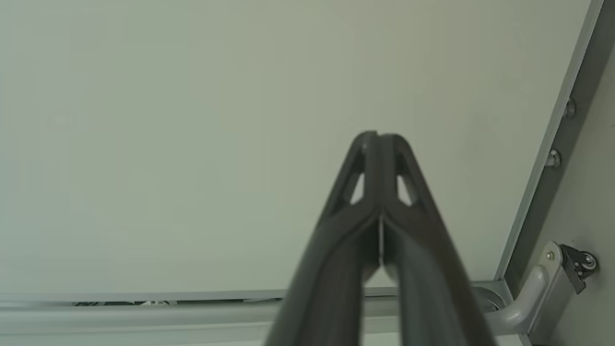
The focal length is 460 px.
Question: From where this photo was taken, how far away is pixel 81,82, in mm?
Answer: 666 millimetres.

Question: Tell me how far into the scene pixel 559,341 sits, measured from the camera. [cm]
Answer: 84.0 centimetres.

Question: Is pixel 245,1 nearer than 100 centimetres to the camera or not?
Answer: Yes.

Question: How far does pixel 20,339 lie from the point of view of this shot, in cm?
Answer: 80.8 centimetres.

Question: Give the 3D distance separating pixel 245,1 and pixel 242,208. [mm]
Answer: 367 millimetres.

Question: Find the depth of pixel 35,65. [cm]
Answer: 65.1 centimetres.

